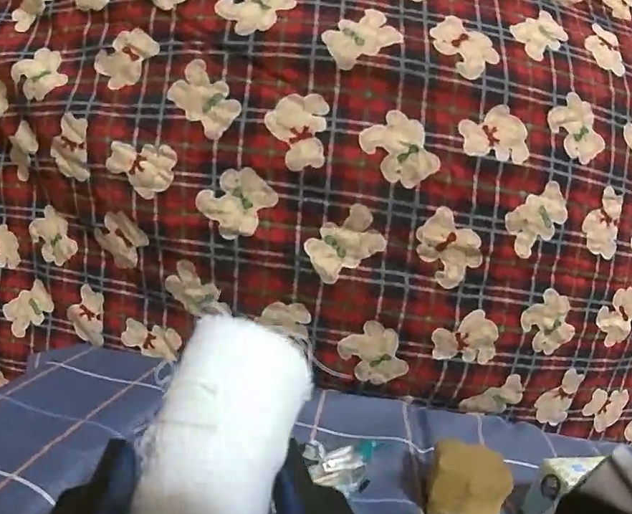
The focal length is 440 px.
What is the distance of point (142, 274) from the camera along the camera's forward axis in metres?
0.450

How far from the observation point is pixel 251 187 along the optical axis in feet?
1.365

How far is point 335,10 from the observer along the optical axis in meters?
0.400

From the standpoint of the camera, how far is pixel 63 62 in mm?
404

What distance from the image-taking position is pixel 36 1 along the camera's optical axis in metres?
0.396

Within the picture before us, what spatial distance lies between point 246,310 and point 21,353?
0.317m

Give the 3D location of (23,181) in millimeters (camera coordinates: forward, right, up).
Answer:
(455, -353, 111)

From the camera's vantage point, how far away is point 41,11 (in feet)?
1.310

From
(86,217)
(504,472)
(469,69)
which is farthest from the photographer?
(86,217)

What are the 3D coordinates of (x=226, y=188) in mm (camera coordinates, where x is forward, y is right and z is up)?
(416, -84, 68)

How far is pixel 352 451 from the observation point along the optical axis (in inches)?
9.86

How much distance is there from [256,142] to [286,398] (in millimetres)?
339

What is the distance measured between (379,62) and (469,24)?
0.401 ft

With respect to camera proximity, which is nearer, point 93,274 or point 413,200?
point 413,200

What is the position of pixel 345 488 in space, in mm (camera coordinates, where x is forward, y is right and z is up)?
(240, 24, -137)

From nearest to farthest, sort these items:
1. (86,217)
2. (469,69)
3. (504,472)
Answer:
1. (504,472)
2. (469,69)
3. (86,217)

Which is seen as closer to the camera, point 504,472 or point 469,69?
point 504,472

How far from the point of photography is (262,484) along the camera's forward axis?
3.65 inches

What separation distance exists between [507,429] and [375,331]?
0.624 feet

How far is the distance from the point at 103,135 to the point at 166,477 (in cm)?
41.1

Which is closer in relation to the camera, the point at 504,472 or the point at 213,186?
the point at 504,472

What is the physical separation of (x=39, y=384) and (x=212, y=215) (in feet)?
0.766

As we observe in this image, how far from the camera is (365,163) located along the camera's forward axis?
1.325 ft
